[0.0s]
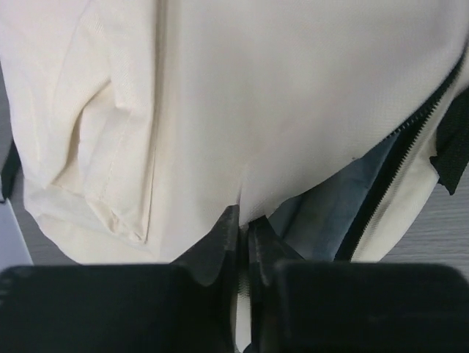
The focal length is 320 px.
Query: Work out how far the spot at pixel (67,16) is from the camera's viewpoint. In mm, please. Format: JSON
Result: {"value_mm": 253}
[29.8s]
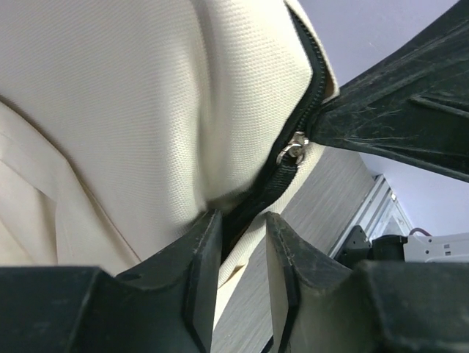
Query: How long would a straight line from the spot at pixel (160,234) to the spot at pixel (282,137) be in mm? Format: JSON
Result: {"value_mm": 74}
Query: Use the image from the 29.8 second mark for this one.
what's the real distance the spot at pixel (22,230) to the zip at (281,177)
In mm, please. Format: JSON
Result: {"value_mm": 213}
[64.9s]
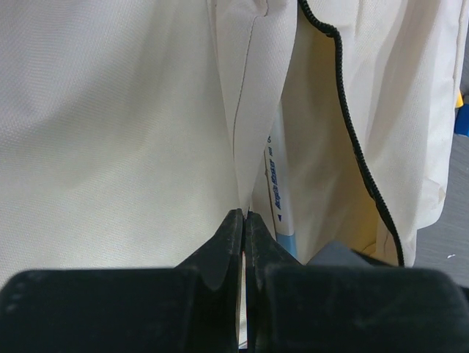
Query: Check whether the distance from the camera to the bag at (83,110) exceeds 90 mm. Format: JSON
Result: {"value": true}
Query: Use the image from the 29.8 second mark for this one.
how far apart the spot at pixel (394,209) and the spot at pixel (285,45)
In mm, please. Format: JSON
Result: {"value_mm": 833}
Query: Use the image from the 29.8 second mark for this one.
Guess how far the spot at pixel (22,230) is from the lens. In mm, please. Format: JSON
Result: {"value_mm": 241}
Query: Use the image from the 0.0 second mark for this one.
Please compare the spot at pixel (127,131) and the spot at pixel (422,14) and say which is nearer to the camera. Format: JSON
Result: {"value": "spot at pixel (422,14)"}
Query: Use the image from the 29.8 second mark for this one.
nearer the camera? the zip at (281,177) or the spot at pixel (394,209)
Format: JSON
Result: {"value": "zip at (281,177)"}
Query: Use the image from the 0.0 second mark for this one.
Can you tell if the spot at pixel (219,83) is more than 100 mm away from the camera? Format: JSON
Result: {"value": true}
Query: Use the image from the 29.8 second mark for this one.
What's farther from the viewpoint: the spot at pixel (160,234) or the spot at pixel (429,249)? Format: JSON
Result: {"value": "spot at pixel (429,249)"}
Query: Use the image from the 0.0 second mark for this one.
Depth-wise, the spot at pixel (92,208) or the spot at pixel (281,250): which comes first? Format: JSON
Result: {"value": "spot at pixel (281,250)"}
